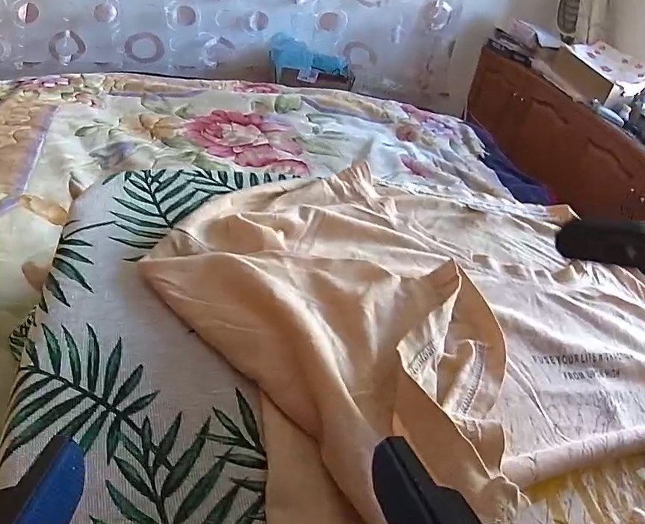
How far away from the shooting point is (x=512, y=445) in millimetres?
192

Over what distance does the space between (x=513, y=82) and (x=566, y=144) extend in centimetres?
43.3

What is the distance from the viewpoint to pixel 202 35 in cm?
167.1

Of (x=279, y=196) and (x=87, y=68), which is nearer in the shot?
(x=279, y=196)

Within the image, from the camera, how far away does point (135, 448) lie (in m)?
0.150

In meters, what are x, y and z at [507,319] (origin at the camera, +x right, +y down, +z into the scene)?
(0.113, 0.030, 0.261)

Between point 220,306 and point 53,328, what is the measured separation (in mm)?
77

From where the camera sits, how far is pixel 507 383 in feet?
0.728

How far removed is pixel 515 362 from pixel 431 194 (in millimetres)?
159

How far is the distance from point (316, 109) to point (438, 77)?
1148mm

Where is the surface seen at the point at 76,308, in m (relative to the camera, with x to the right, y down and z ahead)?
(-0.113, 0.019, 0.191)

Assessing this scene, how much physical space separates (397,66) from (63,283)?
6.613ft

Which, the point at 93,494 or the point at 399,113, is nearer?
the point at 93,494

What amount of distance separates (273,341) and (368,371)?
43 mm

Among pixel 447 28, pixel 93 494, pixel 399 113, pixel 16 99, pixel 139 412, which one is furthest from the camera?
pixel 447 28

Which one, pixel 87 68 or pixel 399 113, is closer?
pixel 399 113

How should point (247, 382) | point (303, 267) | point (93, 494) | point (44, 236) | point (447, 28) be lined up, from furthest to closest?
point (447, 28)
point (44, 236)
point (303, 267)
point (247, 382)
point (93, 494)

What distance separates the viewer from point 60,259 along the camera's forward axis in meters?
0.214

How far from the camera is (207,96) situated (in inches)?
41.79

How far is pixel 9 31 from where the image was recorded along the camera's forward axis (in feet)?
4.519

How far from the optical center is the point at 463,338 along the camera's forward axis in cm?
23.3

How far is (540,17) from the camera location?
6.328ft

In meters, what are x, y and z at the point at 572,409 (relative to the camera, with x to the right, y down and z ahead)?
(0.145, 0.074, 0.223)
